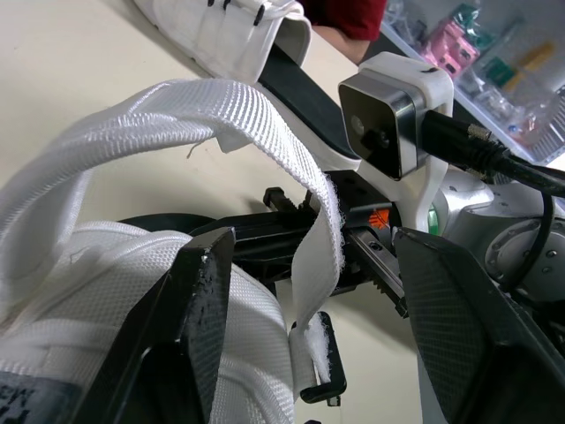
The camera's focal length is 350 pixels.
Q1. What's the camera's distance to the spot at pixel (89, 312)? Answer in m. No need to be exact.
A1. roughly 0.09 meters

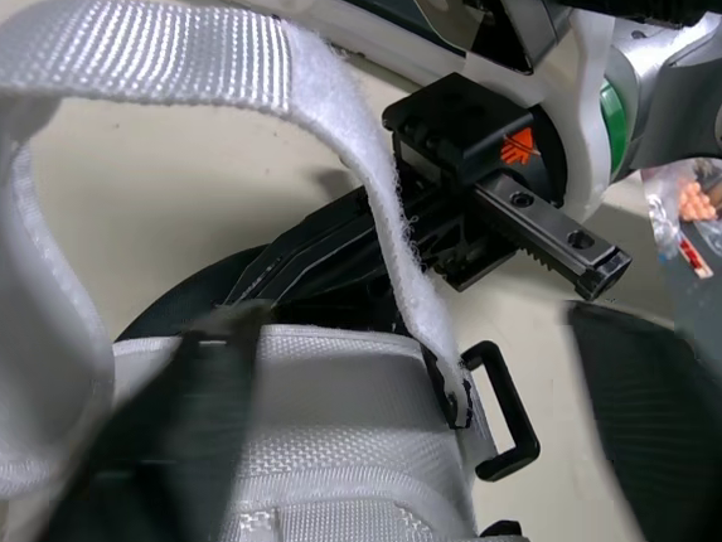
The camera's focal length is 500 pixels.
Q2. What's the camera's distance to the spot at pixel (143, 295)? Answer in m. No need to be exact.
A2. roughly 0.18 meters

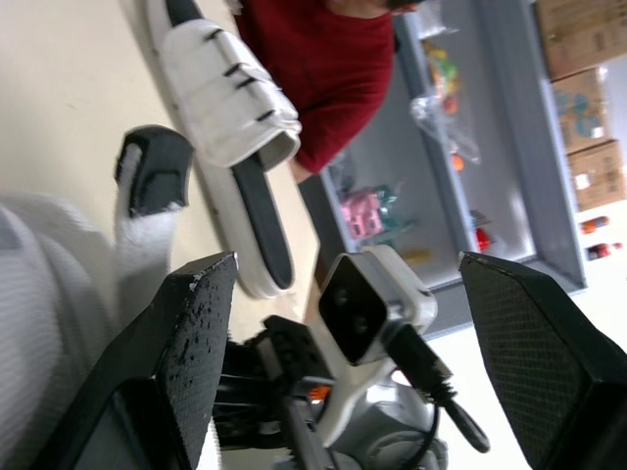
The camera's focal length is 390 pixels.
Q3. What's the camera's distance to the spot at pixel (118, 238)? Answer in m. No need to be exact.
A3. roughly 0.09 meters

